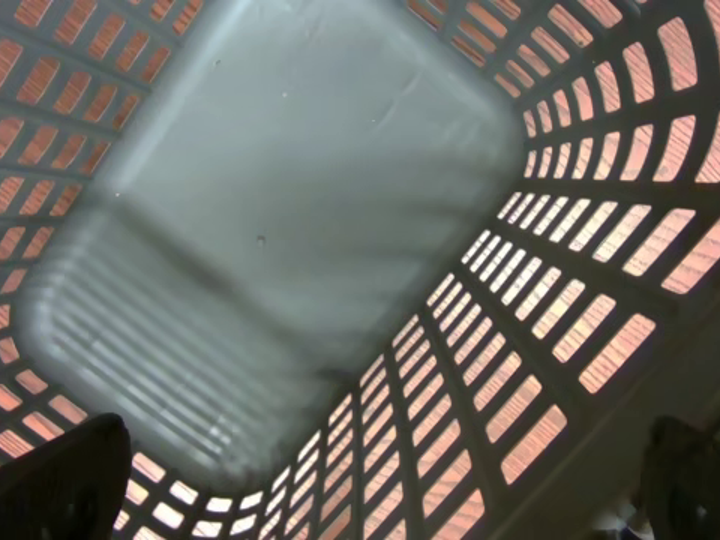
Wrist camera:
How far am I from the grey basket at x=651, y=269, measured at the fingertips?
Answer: 4.2 inches.
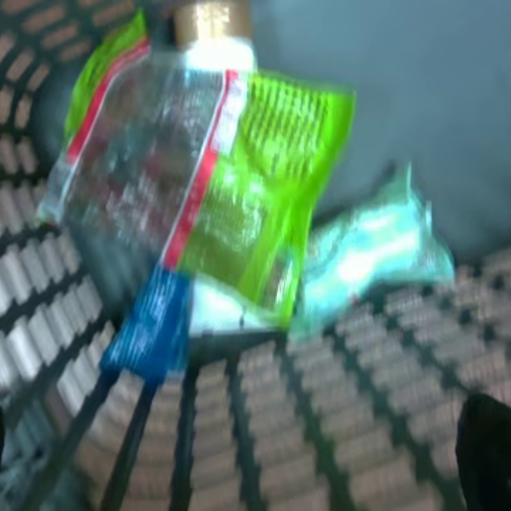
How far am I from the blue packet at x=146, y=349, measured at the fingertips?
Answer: 8.4 inches.
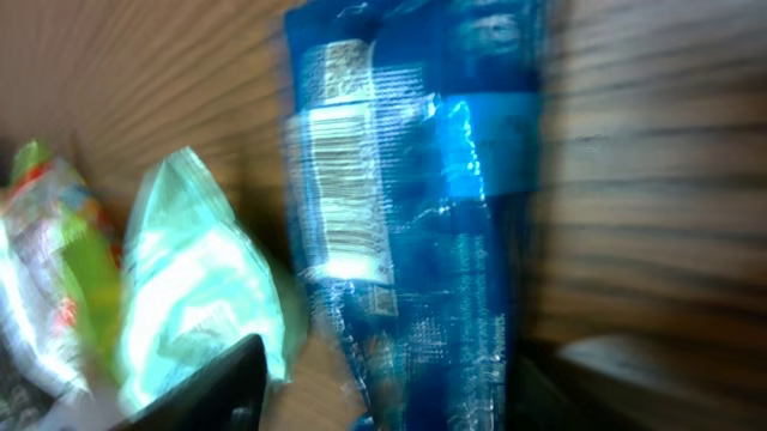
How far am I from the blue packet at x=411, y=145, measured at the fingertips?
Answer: 2.1 inches.
